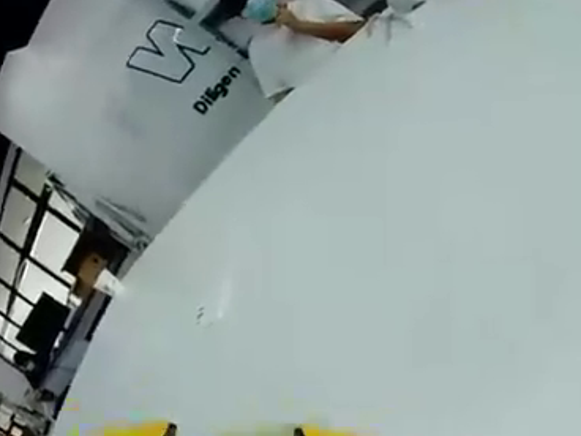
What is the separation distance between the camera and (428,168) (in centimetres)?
20.6

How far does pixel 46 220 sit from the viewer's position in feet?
10.658

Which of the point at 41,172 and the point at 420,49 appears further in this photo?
the point at 41,172

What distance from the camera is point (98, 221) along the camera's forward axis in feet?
7.589

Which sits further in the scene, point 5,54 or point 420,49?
point 5,54

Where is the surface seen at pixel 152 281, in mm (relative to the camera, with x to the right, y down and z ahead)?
(-277, 126, 622)

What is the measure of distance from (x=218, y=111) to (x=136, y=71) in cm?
72.1

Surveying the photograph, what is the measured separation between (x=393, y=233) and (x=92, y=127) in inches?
107.89

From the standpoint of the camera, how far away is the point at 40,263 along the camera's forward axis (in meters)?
3.485

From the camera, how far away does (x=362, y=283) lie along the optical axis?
18.6 cm

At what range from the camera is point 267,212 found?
0.373 m

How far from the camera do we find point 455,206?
0.168 m

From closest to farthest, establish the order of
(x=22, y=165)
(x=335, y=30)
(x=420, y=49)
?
(x=420, y=49)
(x=335, y=30)
(x=22, y=165)

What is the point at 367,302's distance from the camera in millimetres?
173

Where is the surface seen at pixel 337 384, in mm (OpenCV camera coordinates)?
(26, 79, 147)

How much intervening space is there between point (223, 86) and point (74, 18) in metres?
1.344

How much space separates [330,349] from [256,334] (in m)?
0.078

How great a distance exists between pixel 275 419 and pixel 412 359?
0.083 metres

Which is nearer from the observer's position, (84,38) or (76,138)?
(84,38)

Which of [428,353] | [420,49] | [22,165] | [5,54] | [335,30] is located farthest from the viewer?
[22,165]

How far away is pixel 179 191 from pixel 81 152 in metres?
0.909

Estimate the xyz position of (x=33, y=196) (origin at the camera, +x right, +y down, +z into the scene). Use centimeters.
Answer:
(-297.9, -37.8, 309.8)

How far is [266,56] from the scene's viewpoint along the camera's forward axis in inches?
55.28
